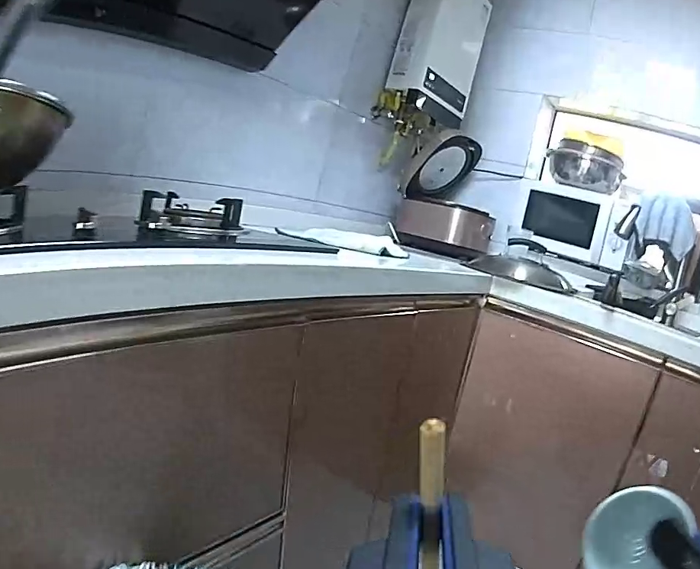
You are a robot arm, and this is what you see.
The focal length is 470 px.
**Question:** In this picture, how far from the camera is the point at 153,146? [inches]
**Answer:** 36.9

**Question:** Need to know the nearer one: the point at 327,105 or the point at 546,305.
**Answer:** point at 546,305

**Question:** From the camera, how far is the point at 294,198? [inches]
**Answer:** 51.2

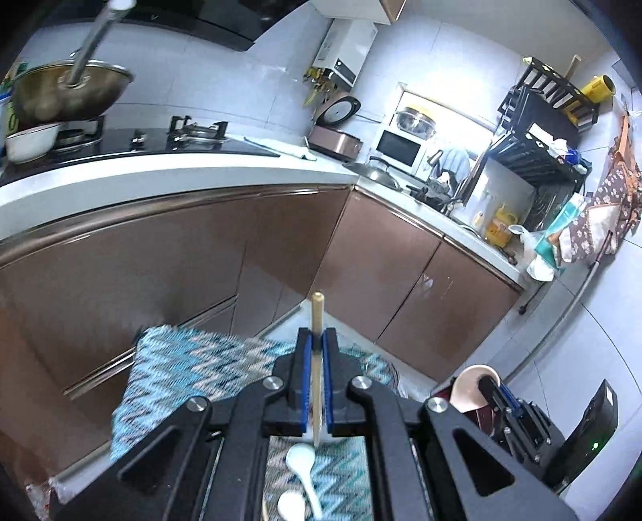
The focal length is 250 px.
**Question:** In this picture, how far from the camera is the chopstick at 317,317? [inches]
**Answer:** 4.8

**Question:** Need to know the nearer one: the point at 337,318 or the point at 281,405.
**Answer:** point at 281,405

**Question:** From the camera, how far is the point at 242,281? [inches]
**Answer:** 27.2

